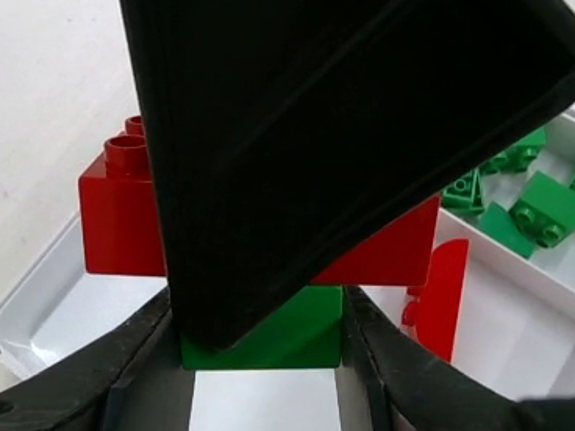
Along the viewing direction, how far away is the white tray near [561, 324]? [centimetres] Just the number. 31.9
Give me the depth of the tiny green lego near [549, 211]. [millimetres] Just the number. 305
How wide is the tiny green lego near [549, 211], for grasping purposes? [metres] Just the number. 0.030
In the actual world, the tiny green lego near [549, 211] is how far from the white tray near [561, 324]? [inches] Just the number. 2.4
